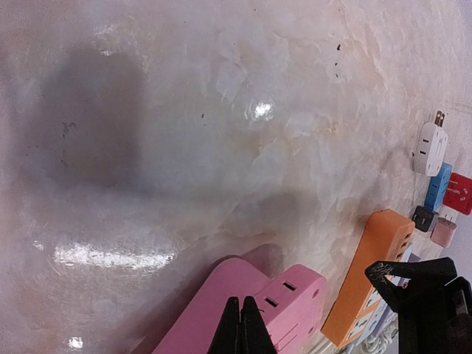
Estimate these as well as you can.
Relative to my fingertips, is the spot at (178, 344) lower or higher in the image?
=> The spot at (178, 344) is lower in the image.
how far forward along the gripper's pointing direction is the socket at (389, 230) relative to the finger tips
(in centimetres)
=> Approximately 9.7 cm.
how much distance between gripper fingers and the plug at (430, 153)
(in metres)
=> Around 0.245 m, I'd say.
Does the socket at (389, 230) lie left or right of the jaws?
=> From what I can see, right.
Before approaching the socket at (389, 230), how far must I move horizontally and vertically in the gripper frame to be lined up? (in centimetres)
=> Shift 13.5 cm right and 4.4 cm down.
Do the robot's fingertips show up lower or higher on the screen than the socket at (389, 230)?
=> In the camera image, the robot's fingertips appear lower than the socket at (389, 230).
